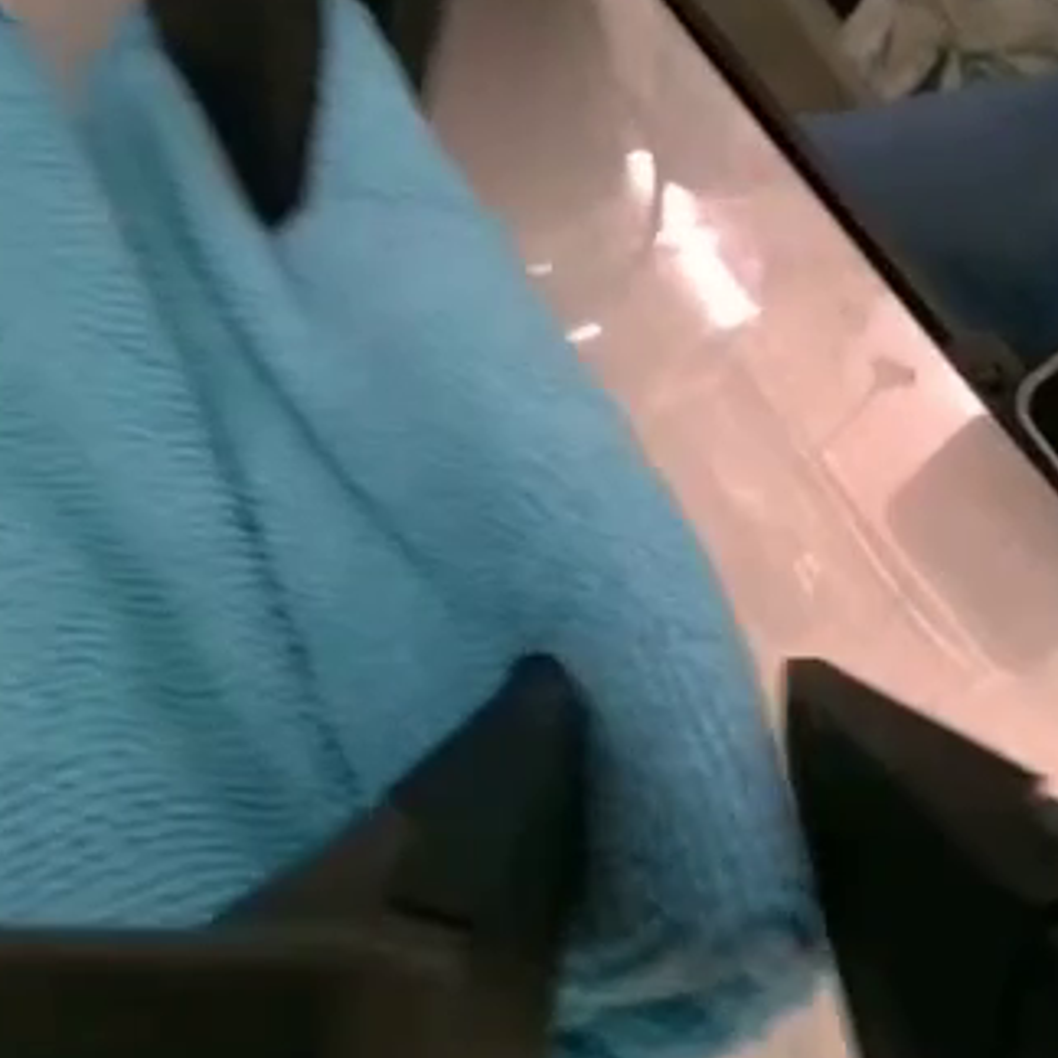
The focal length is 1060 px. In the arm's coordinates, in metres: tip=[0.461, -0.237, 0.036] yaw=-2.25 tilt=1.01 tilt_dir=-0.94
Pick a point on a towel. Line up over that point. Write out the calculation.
Towel: pixel (80, 494)
Where the gripper would land: (685, 725)
Gap right in the picture: about -0.066 m
Gap up in the picture: about 0.030 m
Picture right, in the arm's axes = (cos(yaw), sin(yaw)) = (cos(-2.25), sin(-2.25)) = (-0.628, -0.778)
Picture up, in the arm's axes = (-sin(yaw), cos(yaw)) = (0.778, -0.628)
Move = gap right * picture right + gap up * picture up = -0.066 * (-0.628, -0.778) + 0.030 * (0.778, -0.628) = (0.065, 0.033) m
Target = tip + move = (0.461, -0.237) + (0.065, 0.033) = (0.526, -0.204) m
Length of the move = sqrt(0.065^2 + 0.033^2) = 0.073 m
Lined up to begin with (within 0.02 m)? 0.073 >= 0.02, so no
